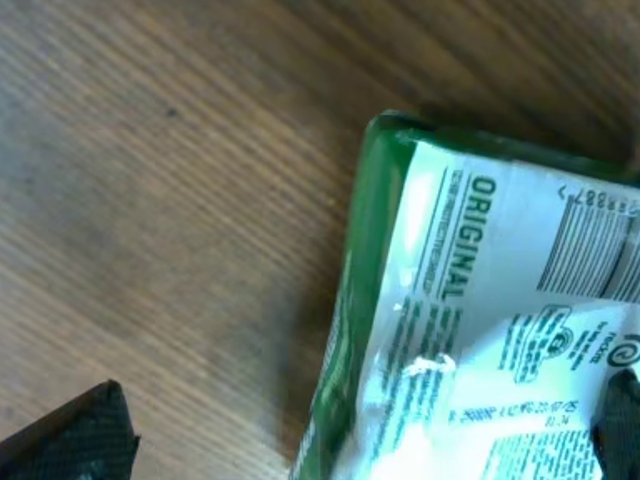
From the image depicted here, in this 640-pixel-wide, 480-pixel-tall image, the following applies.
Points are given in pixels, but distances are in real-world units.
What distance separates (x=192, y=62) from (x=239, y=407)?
71 mm

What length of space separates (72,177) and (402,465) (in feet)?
0.250

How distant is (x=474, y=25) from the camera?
0.307 ft

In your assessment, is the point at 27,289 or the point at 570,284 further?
the point at 27,289

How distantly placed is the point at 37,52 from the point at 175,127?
0.026 m

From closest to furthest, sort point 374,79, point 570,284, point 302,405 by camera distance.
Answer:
point 570,284 < point 374,79 < point 302,405

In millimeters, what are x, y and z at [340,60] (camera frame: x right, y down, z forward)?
(4, -32, 96)

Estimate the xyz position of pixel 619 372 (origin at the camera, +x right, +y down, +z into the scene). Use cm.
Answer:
(4.9, 2.2, 8.6)

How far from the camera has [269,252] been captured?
0.107m

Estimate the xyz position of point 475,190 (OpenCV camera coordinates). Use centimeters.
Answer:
(2.0, -0.6, 6.8)

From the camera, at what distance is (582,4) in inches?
3.63

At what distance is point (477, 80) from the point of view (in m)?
0.097

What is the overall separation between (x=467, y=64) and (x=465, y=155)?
3.7 centimetres

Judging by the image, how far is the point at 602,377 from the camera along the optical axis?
0.085 metres

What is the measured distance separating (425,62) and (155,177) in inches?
2.12

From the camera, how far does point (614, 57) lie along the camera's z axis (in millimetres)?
95

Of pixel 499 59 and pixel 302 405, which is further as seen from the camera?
pixel 302 405

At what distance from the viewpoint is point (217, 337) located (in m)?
0.113

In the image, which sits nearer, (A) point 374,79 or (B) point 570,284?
(B) point 570,284

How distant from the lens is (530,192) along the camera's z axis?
0.228 feet

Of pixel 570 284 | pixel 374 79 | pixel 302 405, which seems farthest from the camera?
pixel 302 405

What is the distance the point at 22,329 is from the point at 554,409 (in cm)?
10.0

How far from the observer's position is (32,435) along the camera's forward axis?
3.06 inches
